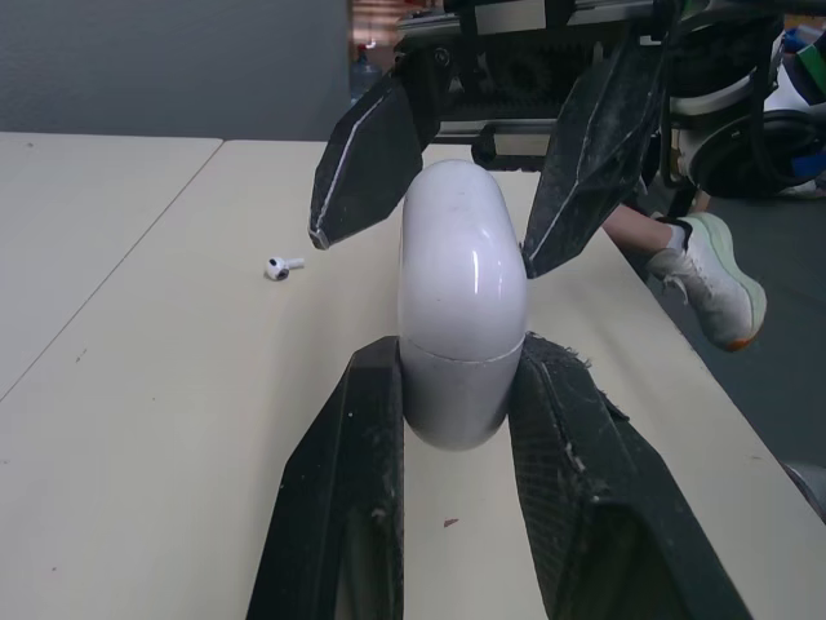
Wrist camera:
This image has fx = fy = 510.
How long is the case @ (463, 283) in actual size?
Answer:
about 52 millimetres
how wide would u say the case @ (463, 283) is
Answer:
about 20 millimetres
